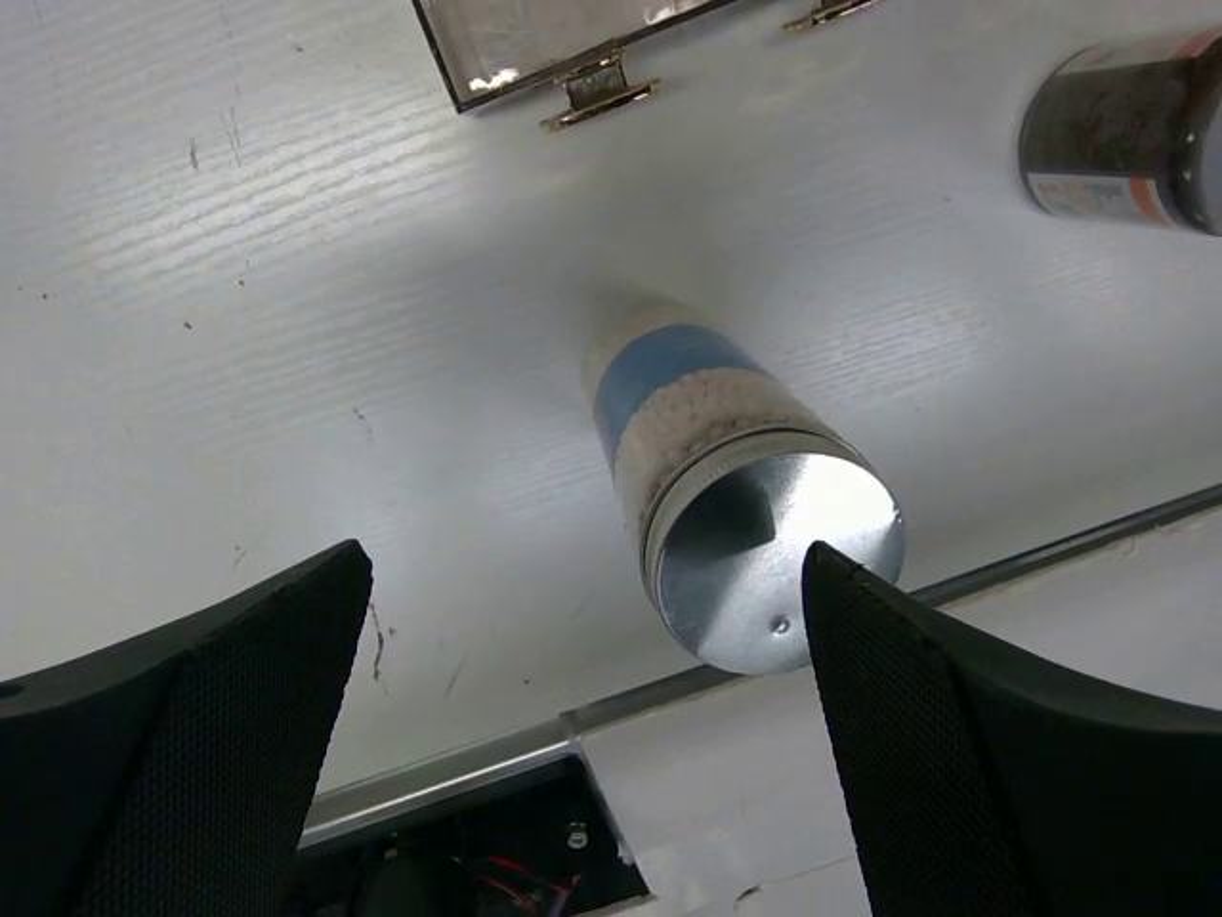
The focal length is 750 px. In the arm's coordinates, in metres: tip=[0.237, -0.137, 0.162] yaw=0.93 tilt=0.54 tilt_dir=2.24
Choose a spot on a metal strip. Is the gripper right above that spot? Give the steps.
Metal strip: at (405, 791)
Where the gripper would land: (537, 369)
Offset right in the picture: about -0.068 m
Offset up in the picture: about -0.204 m
Picture right, in the arm's axes = (cos(yaw), sin(yaw)) = (cos(0.93), sin(0.93)) = (0.598, 0.802)
Picture up, in the arm's axes = (-sin(yaw), cos(yaw)) = (-0.802, 0.598)
Move = offset right * picture right + offset up * picture up = -0.068 * (0.598, 0.802) + (-0.204) * (-0.802, 0.598) = (0.123, -0.177) m
Target = tip + move = (0.237, -0.137) + (0.123, -0.177) = (0.360, -0.314) m
Length of the move = sqrt(0.123^2 + (-0.177)^2) = 0.216 m
Lined up (within 0.02 m)? 0.216 >= 0.02, so no
